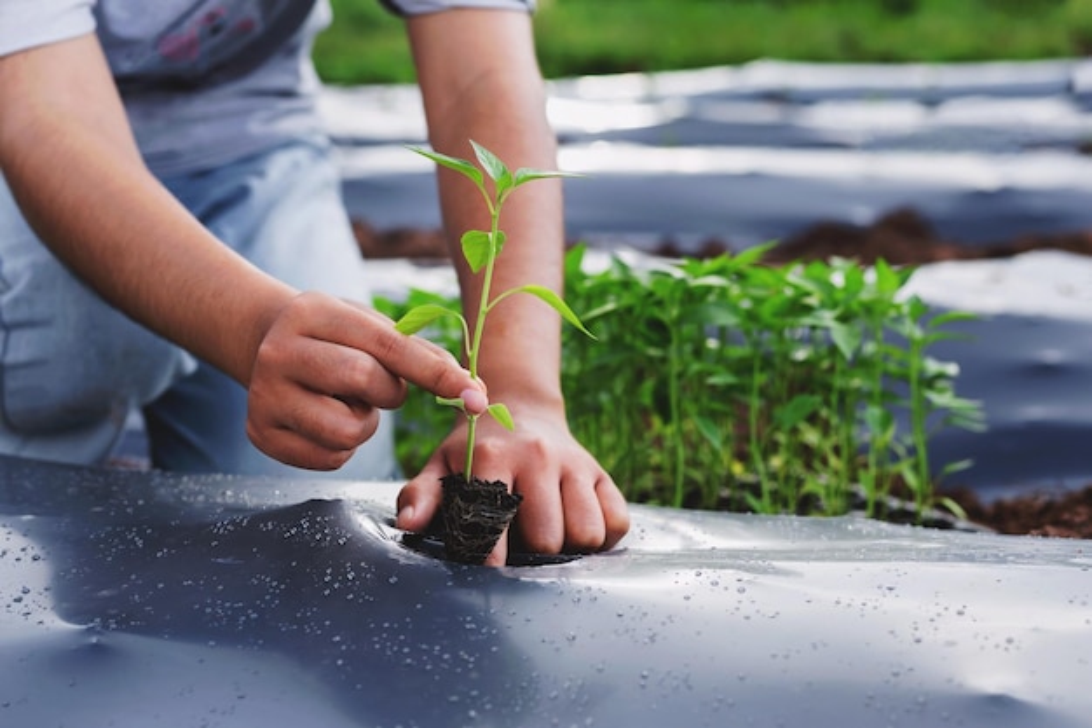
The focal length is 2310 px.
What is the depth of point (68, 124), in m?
1.19
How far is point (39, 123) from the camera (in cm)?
118.9
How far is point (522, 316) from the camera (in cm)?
117.7
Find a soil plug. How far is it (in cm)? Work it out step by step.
Location: (475, 515)
Opposite edges: (459, 561), (487, 480)
Size in pixels = sqrt((487 - 459)**2 + (561 - 480)**2) = 86 px
Physical size ~ 3.7 cm
Depth = focal length * physical size / size in pixels = 2310 * 3.7 / 86 = 99.4 cm
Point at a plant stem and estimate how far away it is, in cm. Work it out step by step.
Location: (482, 322)
Opposite edges: (468, 479), (492, 203)
Size in pixels = sqrt((492 - 468)**2 + (479 - 203)**2) = 277 px
Physical size ~ 11.9 cm
Depth = focal length * physical size / size in pixels = 2310 * 11.9 / 277 = 99.2 cm
